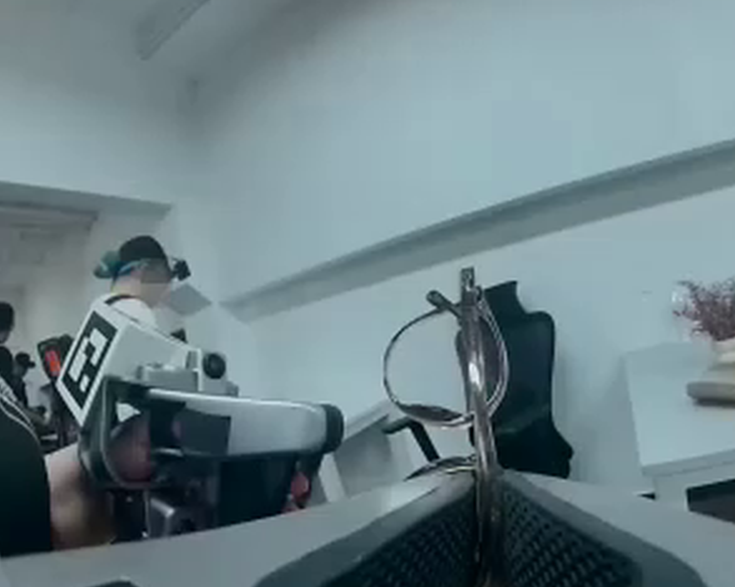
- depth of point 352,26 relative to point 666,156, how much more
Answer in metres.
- approx. 0.803 metres
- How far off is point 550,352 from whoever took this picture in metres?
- approx. 1.305 metres
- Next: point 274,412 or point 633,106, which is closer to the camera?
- point 274,412
